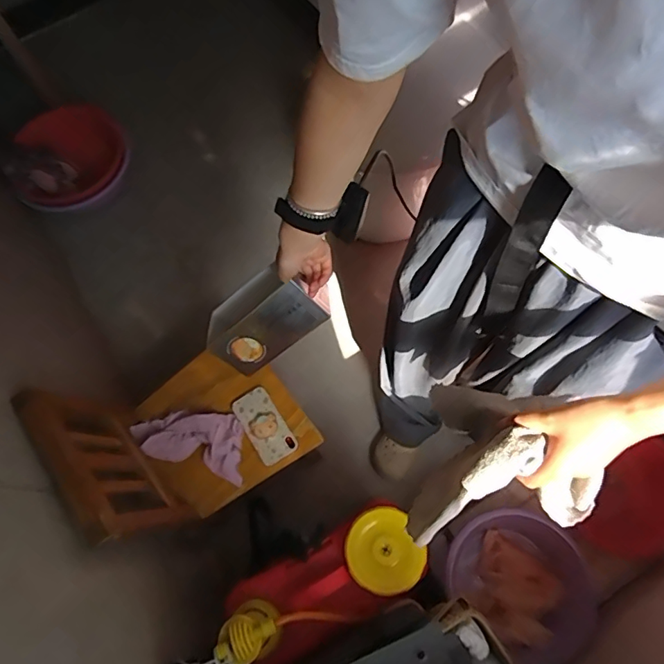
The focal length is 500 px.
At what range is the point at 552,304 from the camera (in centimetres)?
52.6

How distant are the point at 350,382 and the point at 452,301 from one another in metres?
0.692

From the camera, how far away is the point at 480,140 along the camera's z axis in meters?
0.474

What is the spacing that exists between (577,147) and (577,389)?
1.223ft

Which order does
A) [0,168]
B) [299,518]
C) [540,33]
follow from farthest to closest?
[0,168], [299,518], [540,33]

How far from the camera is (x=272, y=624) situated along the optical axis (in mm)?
656

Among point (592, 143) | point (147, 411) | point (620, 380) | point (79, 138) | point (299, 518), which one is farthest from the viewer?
point (79, 138)

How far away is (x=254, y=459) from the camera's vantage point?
97.0 cm

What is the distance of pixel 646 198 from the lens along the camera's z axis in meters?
0.320

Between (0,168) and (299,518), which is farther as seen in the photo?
(0,168)

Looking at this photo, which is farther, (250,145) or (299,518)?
(250,145)

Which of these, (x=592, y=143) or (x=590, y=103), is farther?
(x=592, y=143)

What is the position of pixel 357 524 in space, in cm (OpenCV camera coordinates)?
(4.1, 30.4, 78.3)

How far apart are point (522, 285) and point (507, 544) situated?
612 mm

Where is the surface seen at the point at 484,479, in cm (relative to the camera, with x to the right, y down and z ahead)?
(13.8, 13.3, 44.9)

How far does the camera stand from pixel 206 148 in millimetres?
1605

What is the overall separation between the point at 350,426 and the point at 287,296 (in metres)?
0.645

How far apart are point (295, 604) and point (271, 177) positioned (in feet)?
4.387

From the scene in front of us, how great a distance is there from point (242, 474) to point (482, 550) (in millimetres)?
473

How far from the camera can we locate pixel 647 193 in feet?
1.044

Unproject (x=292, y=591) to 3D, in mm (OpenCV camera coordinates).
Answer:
(-60, 399, 762)

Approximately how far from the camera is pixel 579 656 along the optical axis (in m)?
0.822

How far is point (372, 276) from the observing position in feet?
4.430
